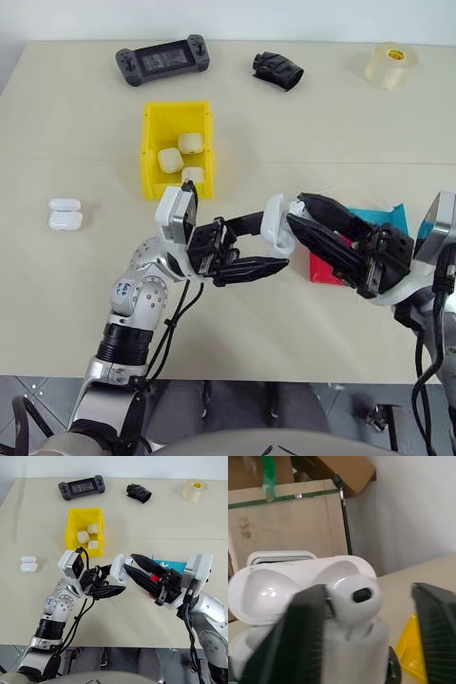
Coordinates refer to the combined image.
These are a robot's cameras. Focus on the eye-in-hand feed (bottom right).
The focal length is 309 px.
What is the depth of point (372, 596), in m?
0.103
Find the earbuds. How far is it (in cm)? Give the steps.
Location: (354, 597)
Opposite edges: (333, 614), (381, 597)
Size in pixels = sqrt((381 - 333)^2 + (614 - 597)^2) = 51 px
Physical size ≈ 1.7 cm
Distance from the camera = focal length * physical size / size in pixels = 309 * 1.7 / 51 = 10.3 cm
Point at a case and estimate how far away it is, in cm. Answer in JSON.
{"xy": [354, 664], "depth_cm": 11.2}
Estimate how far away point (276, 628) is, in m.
0.072
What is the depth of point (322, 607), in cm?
8.3
